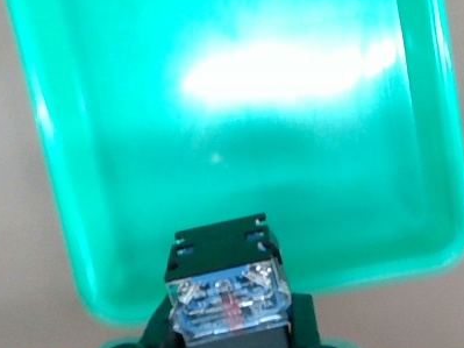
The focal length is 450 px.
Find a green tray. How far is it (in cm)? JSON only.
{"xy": [233, 38], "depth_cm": 28.6}
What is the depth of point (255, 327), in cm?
13.9
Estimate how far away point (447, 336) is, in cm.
30.8
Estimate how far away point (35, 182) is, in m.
0.299
